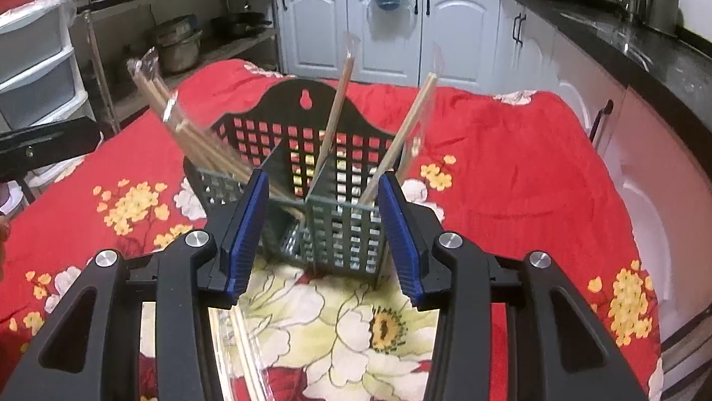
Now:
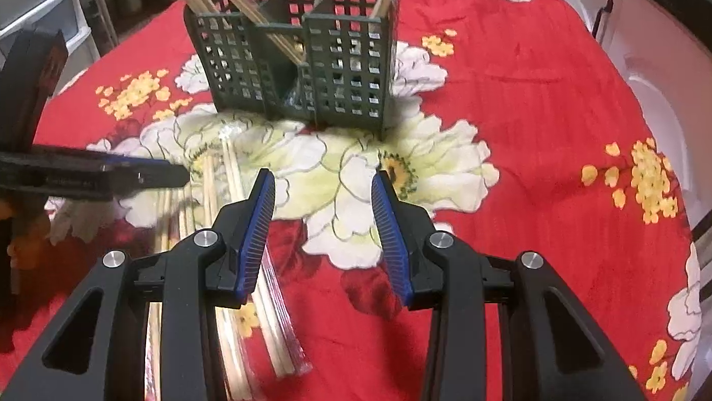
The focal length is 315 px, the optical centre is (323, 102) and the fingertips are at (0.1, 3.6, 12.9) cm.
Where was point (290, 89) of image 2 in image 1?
[289, 233]
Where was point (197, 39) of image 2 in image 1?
[198, 187]
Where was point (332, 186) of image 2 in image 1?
[329, 339]
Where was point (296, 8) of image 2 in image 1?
[297, 158]
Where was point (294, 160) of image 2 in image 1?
[294, 312]
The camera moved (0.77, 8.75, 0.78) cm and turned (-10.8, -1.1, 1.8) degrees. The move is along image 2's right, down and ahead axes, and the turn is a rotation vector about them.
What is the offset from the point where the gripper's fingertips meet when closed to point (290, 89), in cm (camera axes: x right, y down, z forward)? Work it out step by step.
Same point in image 1: (289, 233)
Lens distortion: too large to triangulate
Depth by eye: about 29.3 cm
Right of the camera = (x - centre x) * depth / focal length = (290 - 323) * 29.3 / 315 = -3.1 cm
Down from the camera = (y - centre y) * depth / focal length = (89 - 102) * 29.3 / 315 = -1.2 cm
From the fingertips = (right, down, depth) - fingertips = (-3.1, -1.2, 29.3) - (0.1, 3.6, 12.9) = (-3.2, -4.8, 16.4) cm
Would closing now pinch that exact spot? no
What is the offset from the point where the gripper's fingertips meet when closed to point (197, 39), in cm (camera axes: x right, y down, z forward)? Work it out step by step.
Same point in image 1: (198, 187)
Lens distortion: too large to triangulate
Depth by eye: about 26.5 cm
Right of the camera: about -11.4 cm
Down from the camera: about -5.7 cm
From the fingertips = (right, down, depth) - fingertips = (-11.4, -5.7, 26.5) - (0.1, 3.6, 12.9) = (-11.5, -9.3, 13.6) cm
Would closing now pinch that exact spot? no
